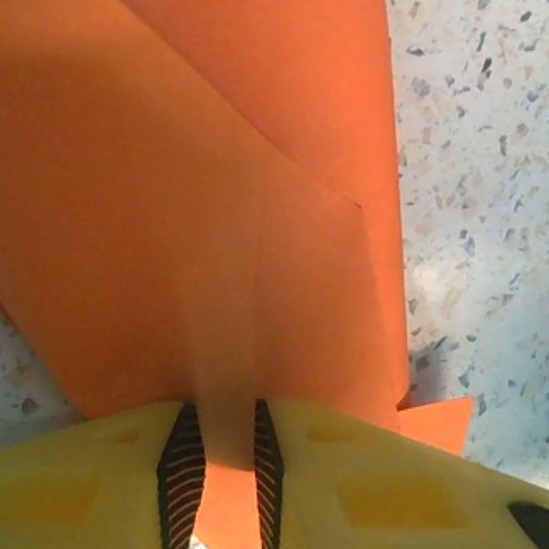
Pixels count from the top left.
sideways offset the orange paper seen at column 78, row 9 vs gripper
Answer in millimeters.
16 mm to the left
